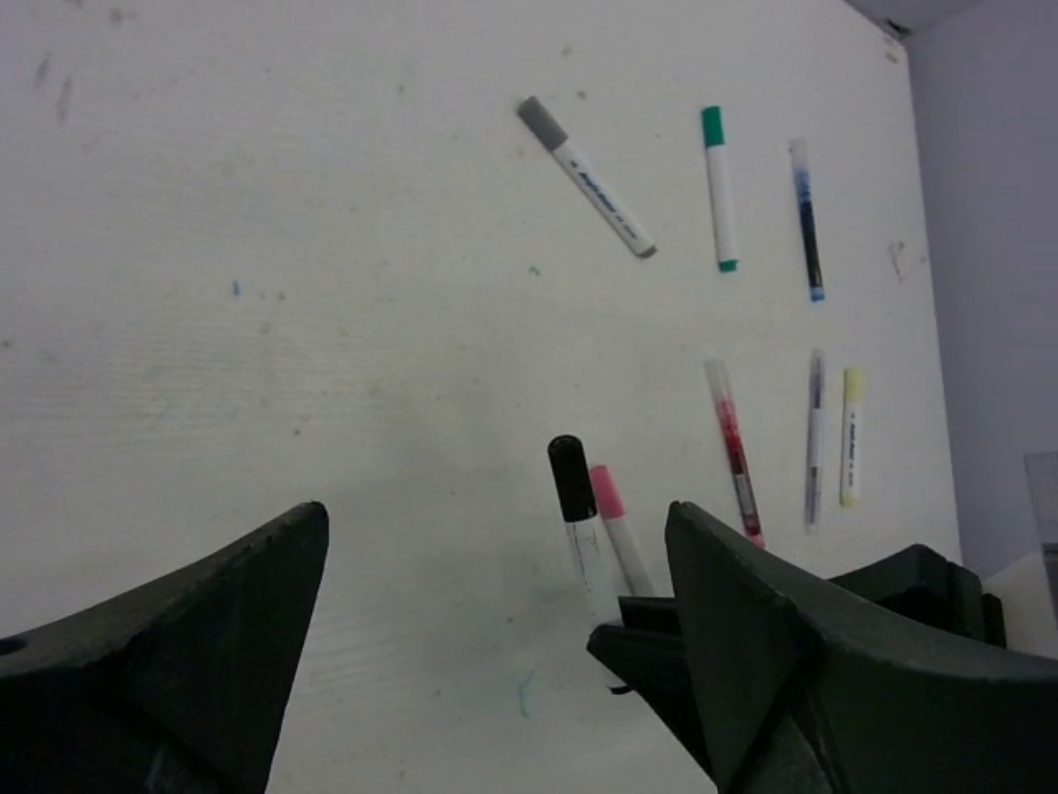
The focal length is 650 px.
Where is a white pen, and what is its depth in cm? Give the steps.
Location: (534, 114)
Edges: (524, 103), (650, 254)
Size in pixels = sqrt((650 - 524)^2 + (254 - 103)^2) = 197 px
Actual size: about 11.9 cm
Depth = focal length * actual size / size in pixels = 650 * 11.9 / 197 = 39.3 cm
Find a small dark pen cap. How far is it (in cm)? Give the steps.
Location: (564, 450)
Edges: (562, 436), (582, 519)
Size in pixels = sqrt((582 - 562)^2 + (519 - 436)^2) = 85 px
Actual size: about 3.2 cm
Depth = focal length * actual size / size in pixels = 650 * 3.2 / 85 = 24.5 cm
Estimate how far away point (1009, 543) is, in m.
0.718
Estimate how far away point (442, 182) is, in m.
0.330
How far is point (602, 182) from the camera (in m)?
0.391
